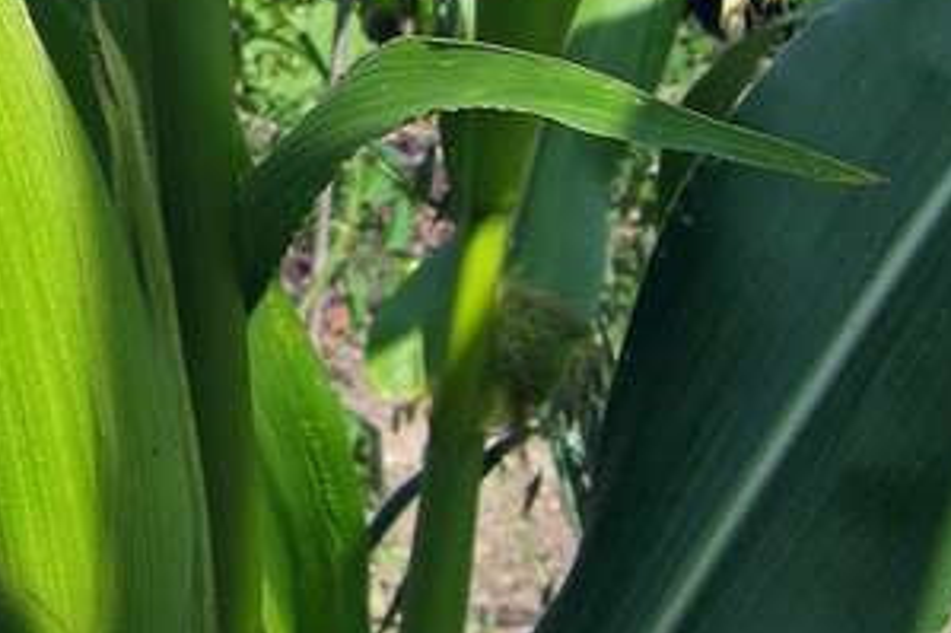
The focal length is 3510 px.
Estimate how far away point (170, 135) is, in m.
0.484
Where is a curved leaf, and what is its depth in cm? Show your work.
Location: (478, 87)
Edge pixels: (268, 151), (866, 176)
Apparent size = √((866 - 268)² + (176 - 151)²) = 599 px
Real size ≈ 7.8 cm
Distance from the camera = focal length × real size / apparent size = 3510 × 7.8 / 599 = 45.7 cm
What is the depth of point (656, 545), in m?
0.517
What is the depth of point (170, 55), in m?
0.479
